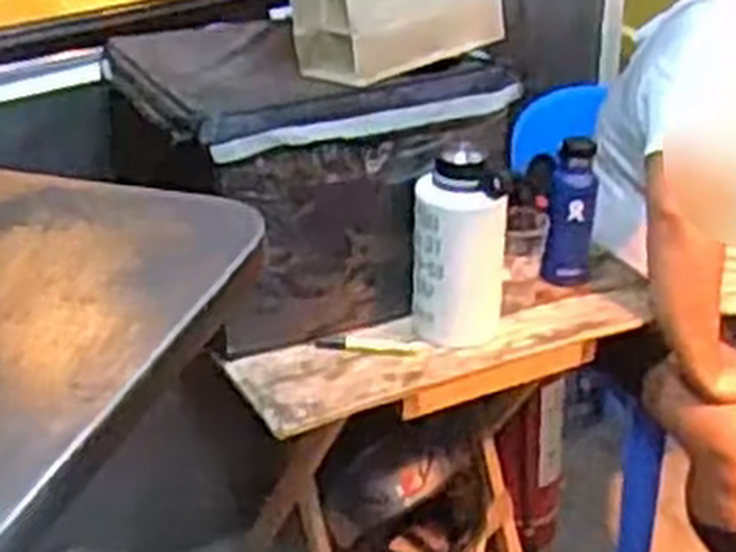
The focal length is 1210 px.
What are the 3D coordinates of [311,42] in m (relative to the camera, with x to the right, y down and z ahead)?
(-0.080, -0.331, 1.714)

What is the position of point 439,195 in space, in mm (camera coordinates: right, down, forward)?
(96, -109, 1637)

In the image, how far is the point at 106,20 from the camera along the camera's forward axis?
1867 mm

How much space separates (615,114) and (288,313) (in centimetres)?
67.1

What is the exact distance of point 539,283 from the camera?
1836 millimetres

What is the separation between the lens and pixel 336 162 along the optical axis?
1618 millimetres

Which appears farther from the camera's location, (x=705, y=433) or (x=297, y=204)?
(x=705, y=433)

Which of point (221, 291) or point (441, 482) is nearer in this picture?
point (221, 291)

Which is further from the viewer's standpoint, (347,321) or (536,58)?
(536,58)

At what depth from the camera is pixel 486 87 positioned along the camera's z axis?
165.2 cm

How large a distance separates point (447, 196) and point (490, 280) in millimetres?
148

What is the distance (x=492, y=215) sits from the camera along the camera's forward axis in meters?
1.65

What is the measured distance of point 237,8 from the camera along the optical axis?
195.9 cm

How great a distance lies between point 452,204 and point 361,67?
228 mm

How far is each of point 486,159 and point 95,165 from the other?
612 millimetres

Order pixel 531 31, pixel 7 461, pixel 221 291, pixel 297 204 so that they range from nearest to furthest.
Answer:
pixel 7 461 → pixel 221 291 → pixel 297 204 → pixel 531 31

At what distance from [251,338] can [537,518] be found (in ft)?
2.89

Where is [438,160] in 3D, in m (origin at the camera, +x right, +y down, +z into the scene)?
(0.095, -0.158, 1.662)

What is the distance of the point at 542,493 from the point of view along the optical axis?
2.28 m

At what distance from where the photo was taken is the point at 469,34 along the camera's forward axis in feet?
5.85

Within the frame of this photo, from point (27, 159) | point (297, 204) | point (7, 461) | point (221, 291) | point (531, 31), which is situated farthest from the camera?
point (531, 31)

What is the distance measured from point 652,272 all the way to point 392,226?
39.1cm

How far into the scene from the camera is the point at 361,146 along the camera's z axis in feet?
5.35
